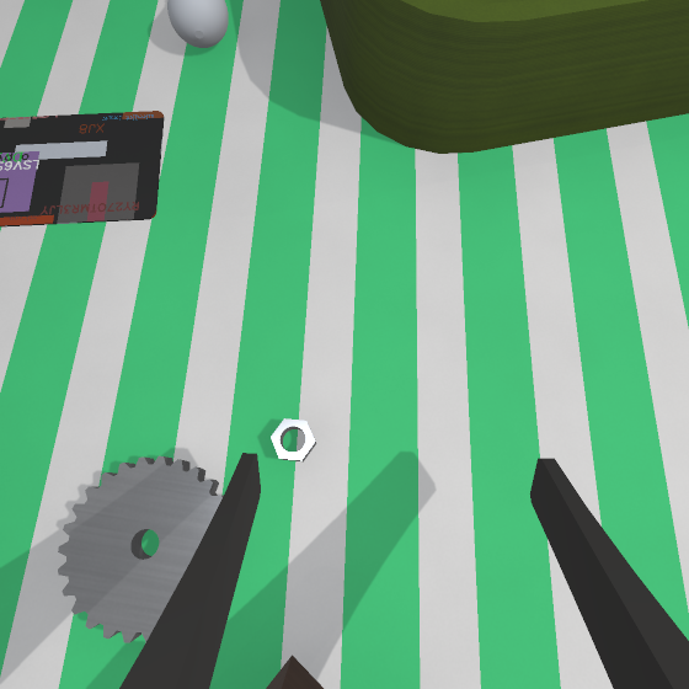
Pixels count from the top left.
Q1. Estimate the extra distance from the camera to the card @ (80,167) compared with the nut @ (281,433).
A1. 3.9 cm.

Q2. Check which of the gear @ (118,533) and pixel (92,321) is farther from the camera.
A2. Pixel (92,321).

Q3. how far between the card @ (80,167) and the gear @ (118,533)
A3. 14.5 cm.

